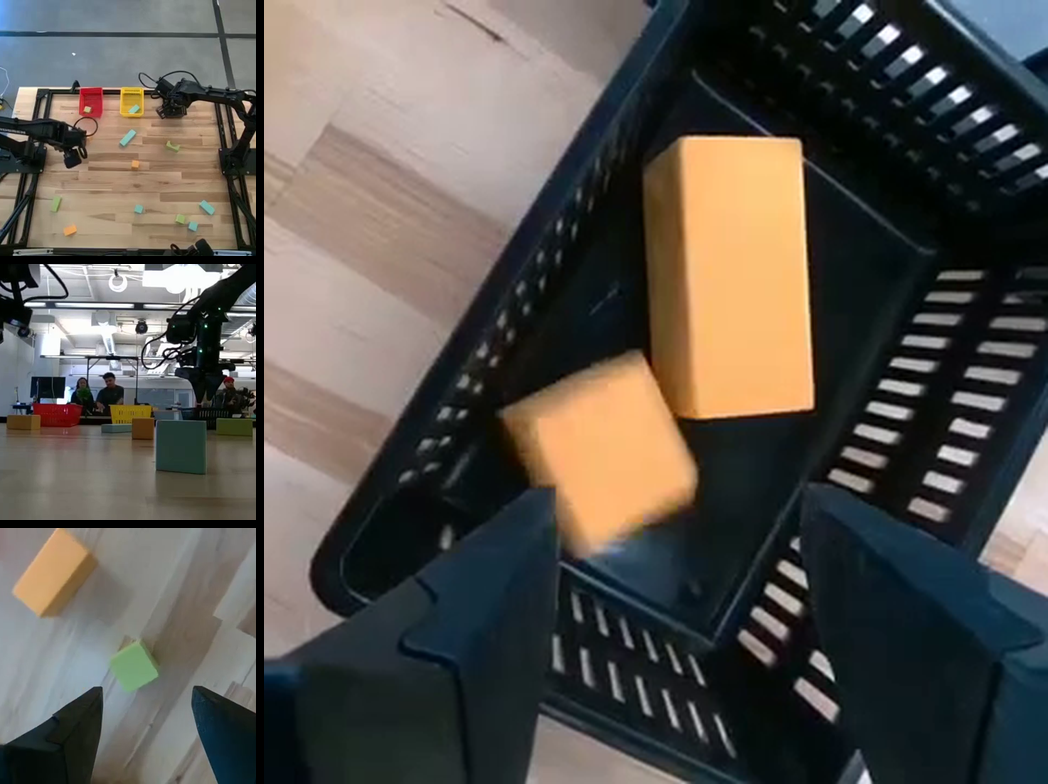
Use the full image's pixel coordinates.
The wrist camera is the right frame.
The black bin at (935, 374) lies ahead of the gripper tips, along the gripper axis, by 0.071 m.
In its own frame, the gripper should go toward the orange bar at (728, 275) by 0.013 m right and 0.026 m up.
For the fingertips to be even with the orange bar at (728, 275), the arm must advance 0.057 m.
The blurred orange cube at (607, 445) is located 0.046 m from the end effector's fingertips.
